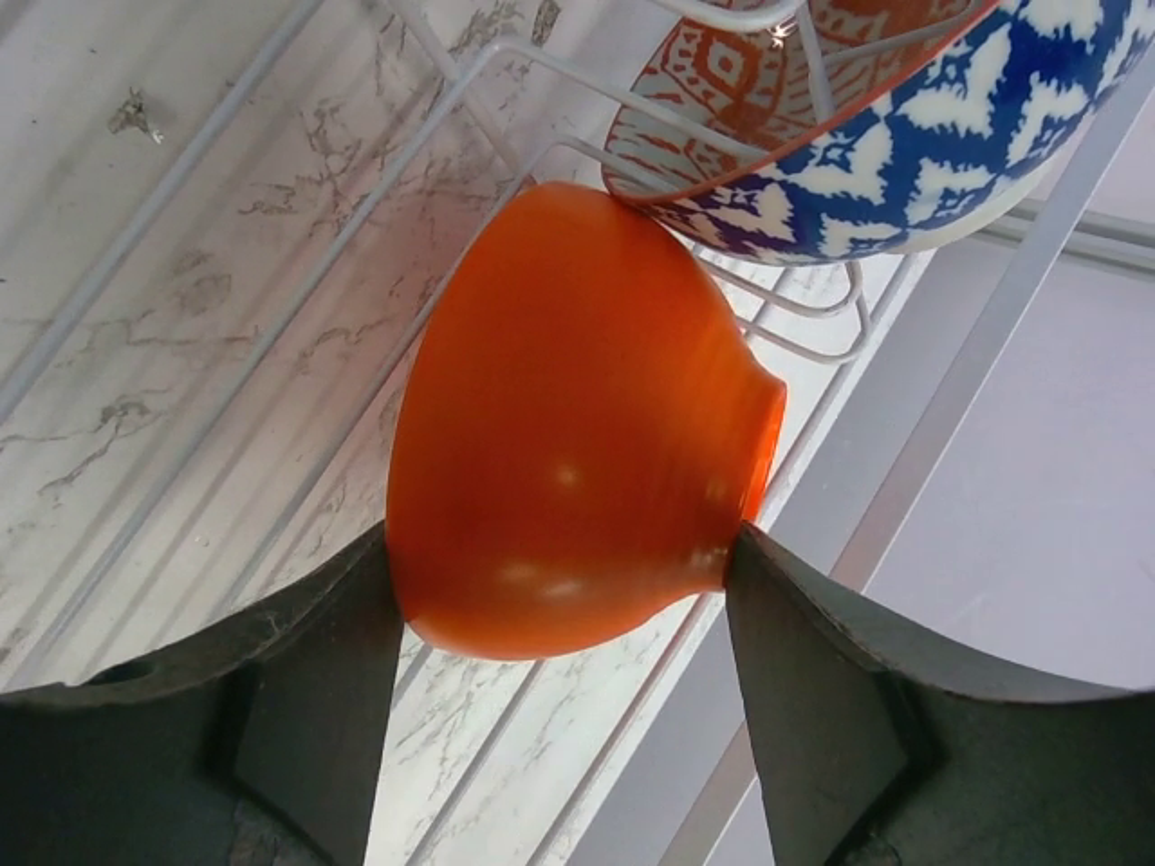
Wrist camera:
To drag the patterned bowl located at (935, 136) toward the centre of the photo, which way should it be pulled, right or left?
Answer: left
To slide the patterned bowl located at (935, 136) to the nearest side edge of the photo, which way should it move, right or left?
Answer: right
